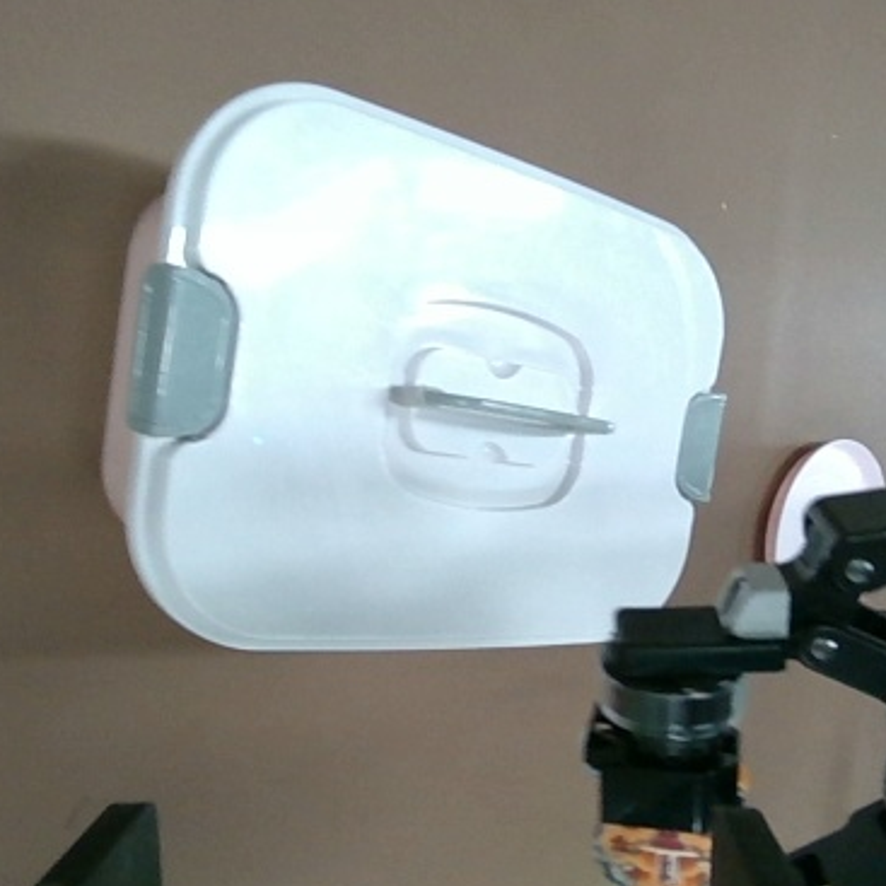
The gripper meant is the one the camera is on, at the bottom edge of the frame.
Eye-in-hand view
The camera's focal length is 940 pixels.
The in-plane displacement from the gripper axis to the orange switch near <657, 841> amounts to 5.3 cm to the right and 3.2 cm down.
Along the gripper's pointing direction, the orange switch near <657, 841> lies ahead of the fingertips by 7.6 cm.
